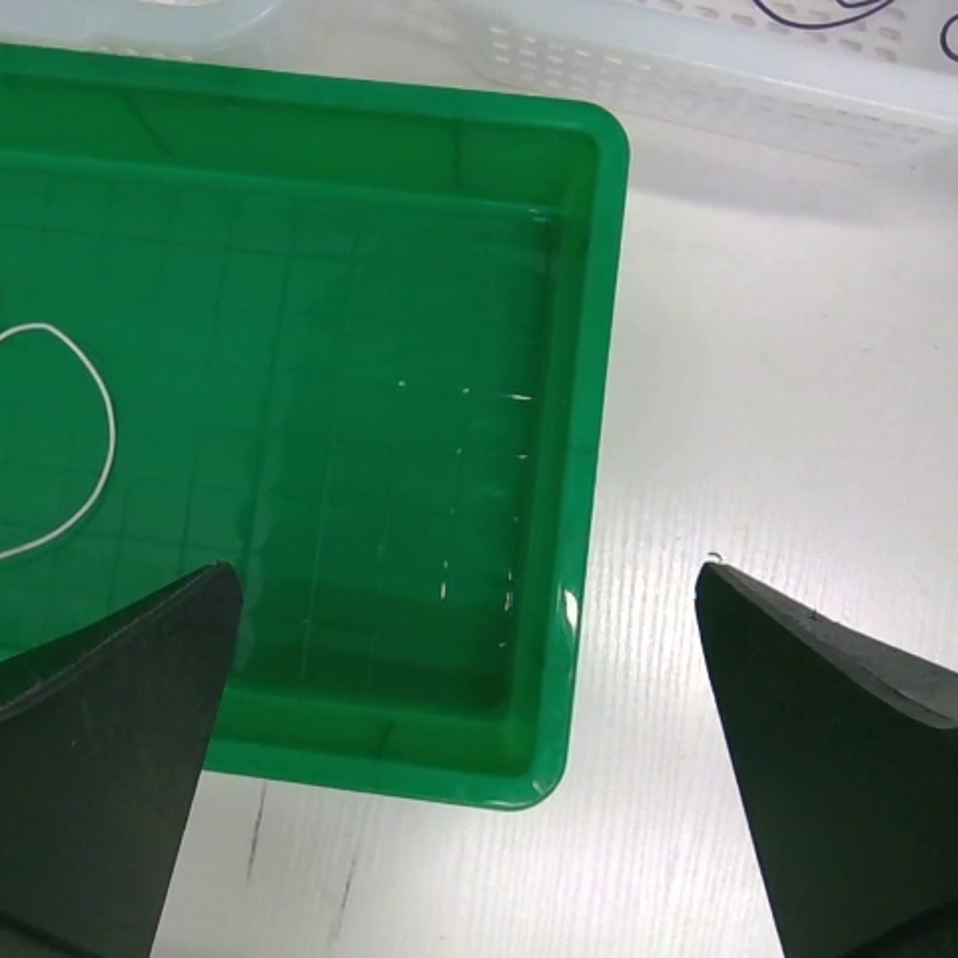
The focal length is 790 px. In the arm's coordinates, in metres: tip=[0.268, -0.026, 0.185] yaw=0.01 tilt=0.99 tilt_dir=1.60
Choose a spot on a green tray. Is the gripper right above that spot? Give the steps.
Green tray: pixel (334, 288)
Where the gripper would land: (482, 575)
Gap right in the picture ≈ -0.064 m
Gap up in the picture ≈ 0.122 m
Picture right, in the arm's axes = (cos(yaw), sin(yaw)) = (cos(0.01), sin(0.01)) = (1.000, 0.010)
Picture up, in the arm's axes = (-sin(yaw), cos(yaw)) = (-0.010, 1.000)
Move = gap right × picture right + gap up × picture up = -0.064 × (1.000, 0.010) + 0.122 × (-0.010, 1.000) = (-0.065, 0.121) m
New position = tip + move = (0.268, -0.026) + (-0.065, 0.121) = (0.203, 0.095) m
Length of the move = √((-0.065)² + 0.121²) = 0.137 m
Lined up (within 0.02 m)? 0.137 ≥ 0.02, so no
